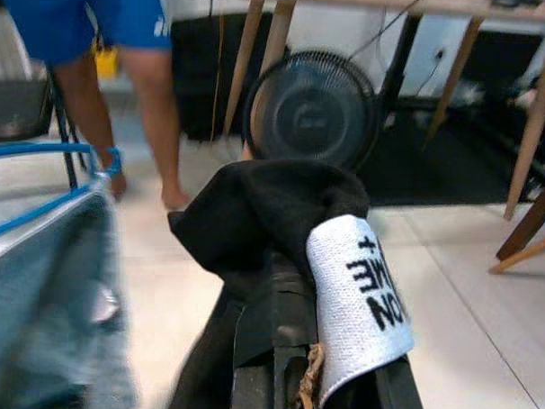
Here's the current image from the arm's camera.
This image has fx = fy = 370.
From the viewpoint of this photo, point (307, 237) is 81 millimeters away.
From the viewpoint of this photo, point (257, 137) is 895 millimeters away.
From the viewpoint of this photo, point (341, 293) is 67 millimeters away.
